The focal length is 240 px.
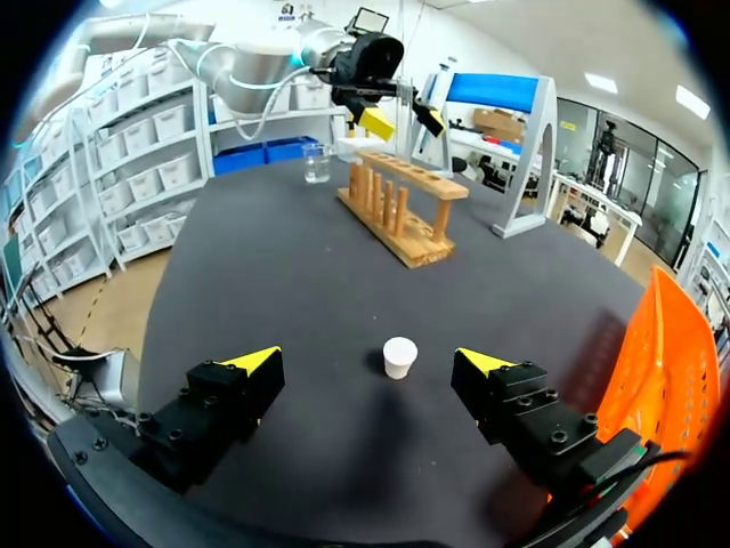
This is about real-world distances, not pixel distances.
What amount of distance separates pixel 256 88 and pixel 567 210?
11.048 feet

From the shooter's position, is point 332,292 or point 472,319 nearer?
point 472,319

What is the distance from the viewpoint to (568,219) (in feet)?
7.446

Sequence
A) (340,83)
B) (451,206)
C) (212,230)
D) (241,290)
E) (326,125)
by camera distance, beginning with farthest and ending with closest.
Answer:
(326,125) → (451,206) → (212,230) → (340,83) → (241,290)

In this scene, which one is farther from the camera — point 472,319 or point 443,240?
point 443,240

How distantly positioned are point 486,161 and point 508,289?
3.483 meters

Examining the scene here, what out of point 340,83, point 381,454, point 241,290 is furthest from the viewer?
point 340,83

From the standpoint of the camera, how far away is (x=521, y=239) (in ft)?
1.077

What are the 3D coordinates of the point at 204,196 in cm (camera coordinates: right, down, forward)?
(-39.8, -16.7, 46.3)

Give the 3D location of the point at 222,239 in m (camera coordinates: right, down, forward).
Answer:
(-0.213, -0.040, 0.301)

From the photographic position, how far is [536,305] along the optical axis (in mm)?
210

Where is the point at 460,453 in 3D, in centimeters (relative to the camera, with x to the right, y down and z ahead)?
(5.5, 11.5, 10.7)

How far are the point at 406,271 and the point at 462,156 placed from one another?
11.097ft

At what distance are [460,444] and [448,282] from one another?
0.161 meters

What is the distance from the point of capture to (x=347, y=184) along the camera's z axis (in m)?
0.498

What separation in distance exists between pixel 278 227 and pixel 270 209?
80mm

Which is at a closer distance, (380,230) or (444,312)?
(444,312)

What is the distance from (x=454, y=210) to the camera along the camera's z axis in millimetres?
400

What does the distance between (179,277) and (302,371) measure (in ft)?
0.682

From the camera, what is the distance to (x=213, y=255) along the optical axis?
270mm

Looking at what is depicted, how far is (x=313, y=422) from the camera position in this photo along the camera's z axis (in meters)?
0.125

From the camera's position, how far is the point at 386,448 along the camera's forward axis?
4.49 inches

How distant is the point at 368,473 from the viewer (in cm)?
10.0
